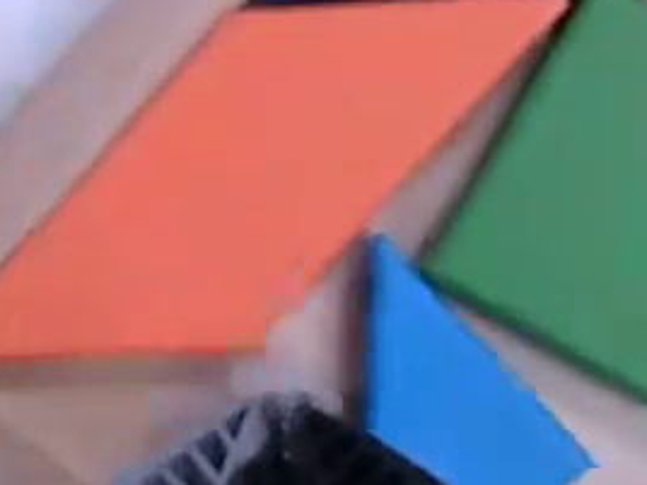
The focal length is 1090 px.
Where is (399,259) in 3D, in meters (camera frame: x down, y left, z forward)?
(0.002, -0.008, 0.115)

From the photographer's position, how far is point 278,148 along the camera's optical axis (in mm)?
111

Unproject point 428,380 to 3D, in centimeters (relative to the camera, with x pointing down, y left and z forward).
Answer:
(1.5, -1.1, 11.5)

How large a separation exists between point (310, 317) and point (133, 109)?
0.029 metres

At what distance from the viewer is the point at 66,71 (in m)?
0.111

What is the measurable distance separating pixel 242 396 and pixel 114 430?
0.047ft

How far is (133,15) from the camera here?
111mm

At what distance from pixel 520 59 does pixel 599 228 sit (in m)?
0.020

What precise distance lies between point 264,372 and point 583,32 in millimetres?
50

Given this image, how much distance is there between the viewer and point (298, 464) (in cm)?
11.2

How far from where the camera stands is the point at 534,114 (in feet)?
0.363

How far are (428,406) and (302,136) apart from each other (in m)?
0.031

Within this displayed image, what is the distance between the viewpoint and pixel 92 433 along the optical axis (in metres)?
0.120

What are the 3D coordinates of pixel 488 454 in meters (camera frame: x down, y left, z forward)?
(0.023, -0.018, 0.116)

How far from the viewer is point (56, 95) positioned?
0.366 ft

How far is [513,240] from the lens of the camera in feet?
0.366

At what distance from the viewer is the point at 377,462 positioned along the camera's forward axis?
4.31 inches
